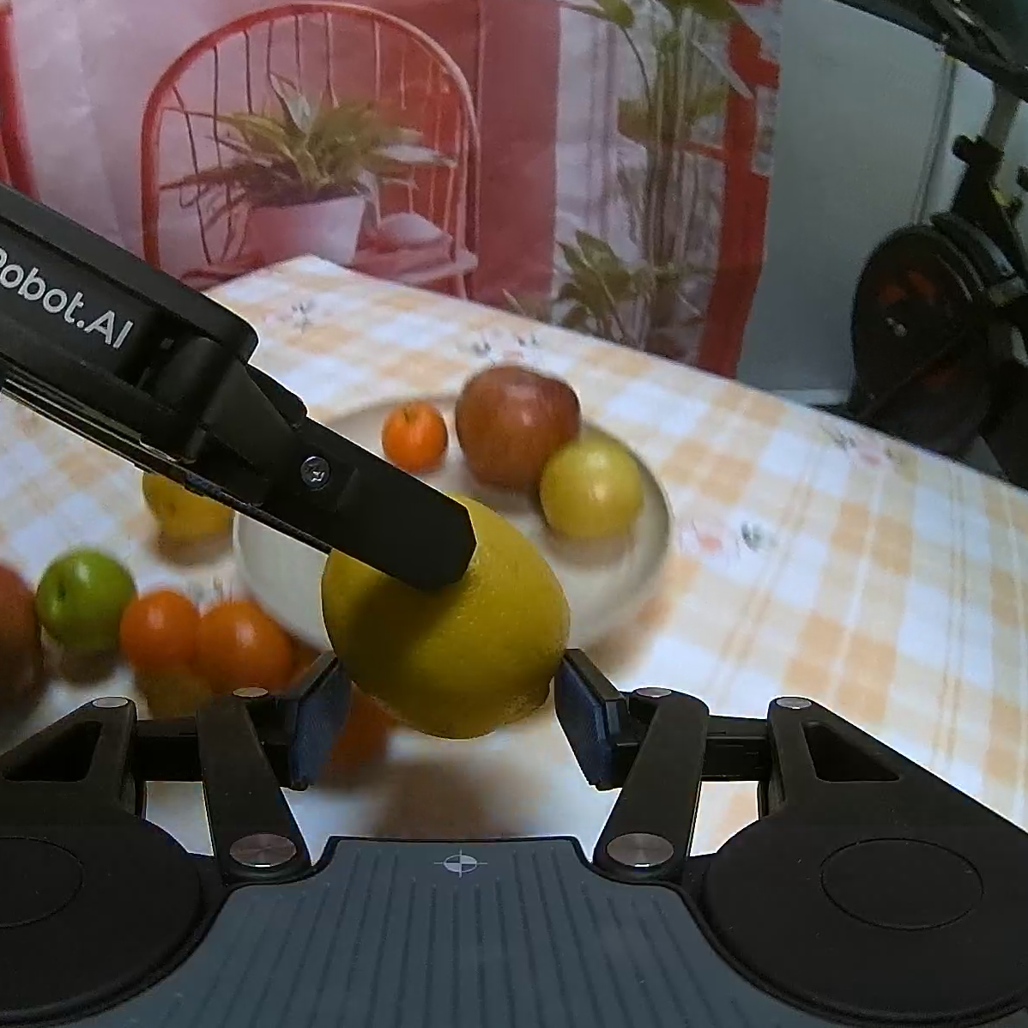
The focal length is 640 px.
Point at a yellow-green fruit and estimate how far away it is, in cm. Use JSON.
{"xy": [465, 657], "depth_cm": 12.2}
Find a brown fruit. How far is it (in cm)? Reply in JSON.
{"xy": [513, 414], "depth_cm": 29.3}
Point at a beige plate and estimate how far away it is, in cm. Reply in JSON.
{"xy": [608, 580], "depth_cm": 27.1}
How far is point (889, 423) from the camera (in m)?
1.16
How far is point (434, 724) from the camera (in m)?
0.13
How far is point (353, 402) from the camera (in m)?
0.41
